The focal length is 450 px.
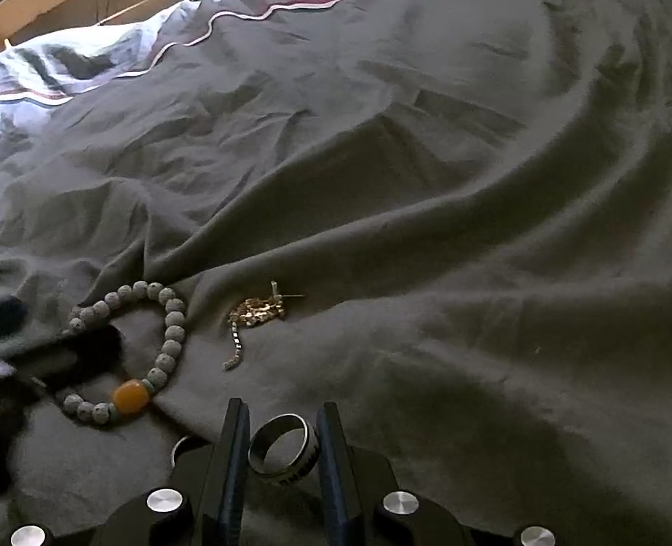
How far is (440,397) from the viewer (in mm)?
125

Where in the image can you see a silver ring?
[285, 458]

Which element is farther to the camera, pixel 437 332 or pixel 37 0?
pixel 37 0

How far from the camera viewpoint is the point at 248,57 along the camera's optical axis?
0.975ft

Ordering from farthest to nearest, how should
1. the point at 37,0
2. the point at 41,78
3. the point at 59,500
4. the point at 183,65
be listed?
the point at 37,0, the point at 41,78, the point at 183,65, the point at 59,500

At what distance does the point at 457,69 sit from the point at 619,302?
16.6cm

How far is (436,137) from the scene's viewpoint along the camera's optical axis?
206 millimetres

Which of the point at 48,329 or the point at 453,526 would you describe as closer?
the point at 453,526

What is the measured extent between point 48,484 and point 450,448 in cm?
16.2

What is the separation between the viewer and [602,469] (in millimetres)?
101

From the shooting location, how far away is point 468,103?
0.219 m

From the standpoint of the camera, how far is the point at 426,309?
0.141 m

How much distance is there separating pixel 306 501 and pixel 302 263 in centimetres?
9.2

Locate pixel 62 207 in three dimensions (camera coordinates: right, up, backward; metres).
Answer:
(-0.173, 0.046, -0.248)

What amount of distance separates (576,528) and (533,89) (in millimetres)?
216

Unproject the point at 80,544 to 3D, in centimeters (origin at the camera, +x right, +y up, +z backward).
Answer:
(-4.5, -4.8, -6.0)

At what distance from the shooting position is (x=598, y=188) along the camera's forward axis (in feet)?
0.540

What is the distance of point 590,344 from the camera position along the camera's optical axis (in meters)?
0.124
